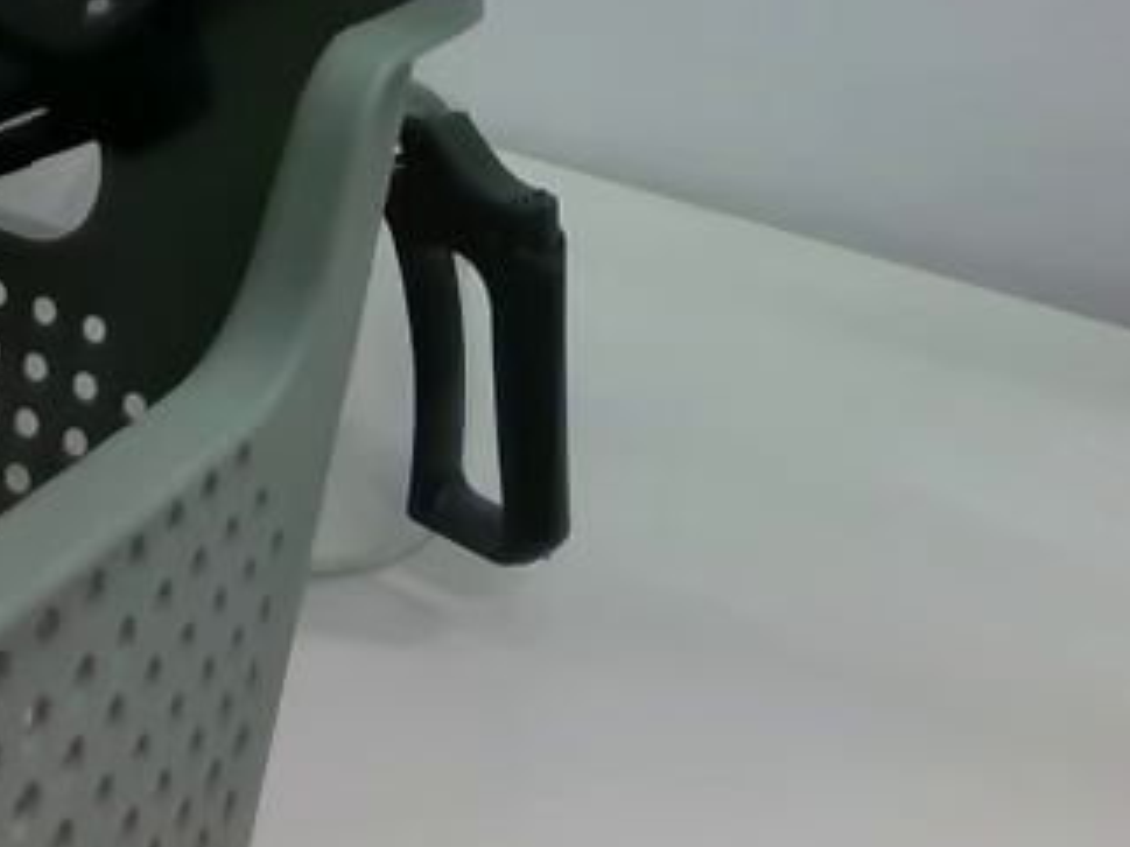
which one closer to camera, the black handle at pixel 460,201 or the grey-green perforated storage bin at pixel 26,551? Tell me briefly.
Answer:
The grey-green perforated storage bin is closest.
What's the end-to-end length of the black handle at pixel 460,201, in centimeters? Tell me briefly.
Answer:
I make the black handle at pixel 460,201 about 10.4 cm.
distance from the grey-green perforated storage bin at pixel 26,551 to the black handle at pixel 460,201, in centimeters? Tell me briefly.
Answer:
About 30.3 cm.
